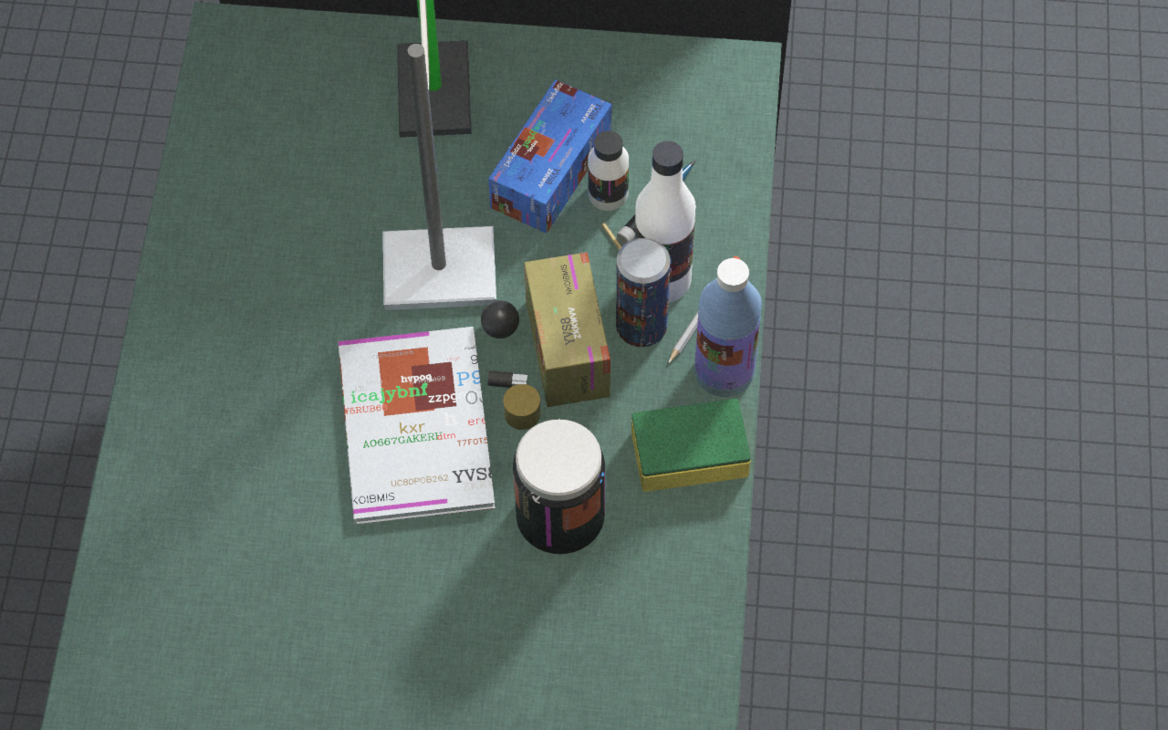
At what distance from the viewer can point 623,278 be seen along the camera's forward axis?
95.97 inches

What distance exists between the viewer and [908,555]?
11.327ft

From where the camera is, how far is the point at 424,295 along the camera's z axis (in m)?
2.558

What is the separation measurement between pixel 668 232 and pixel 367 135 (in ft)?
1.339

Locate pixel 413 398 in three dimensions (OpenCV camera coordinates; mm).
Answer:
(-173, 34, 2500)

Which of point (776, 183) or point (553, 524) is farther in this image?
point (776, 183)

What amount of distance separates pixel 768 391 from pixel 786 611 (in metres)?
0.350

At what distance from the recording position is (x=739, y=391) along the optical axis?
2510 millimetres

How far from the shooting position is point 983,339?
362.4 centimetres

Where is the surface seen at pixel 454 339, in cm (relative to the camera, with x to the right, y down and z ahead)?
(-13.3, -2.6, 253.3)

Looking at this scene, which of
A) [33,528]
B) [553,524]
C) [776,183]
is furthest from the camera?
[776,183]

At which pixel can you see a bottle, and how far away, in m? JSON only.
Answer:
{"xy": [669, 214], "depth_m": 2.436}

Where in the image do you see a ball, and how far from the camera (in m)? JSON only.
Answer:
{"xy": [499, 318], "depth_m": 2.517}

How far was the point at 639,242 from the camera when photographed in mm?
2448

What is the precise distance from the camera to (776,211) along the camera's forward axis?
3.737 metres

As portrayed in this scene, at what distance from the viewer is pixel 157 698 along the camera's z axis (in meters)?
2.354

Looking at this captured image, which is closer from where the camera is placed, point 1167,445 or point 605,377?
point 605,377

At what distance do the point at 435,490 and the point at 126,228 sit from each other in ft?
4.692

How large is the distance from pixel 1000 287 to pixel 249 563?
1595mm
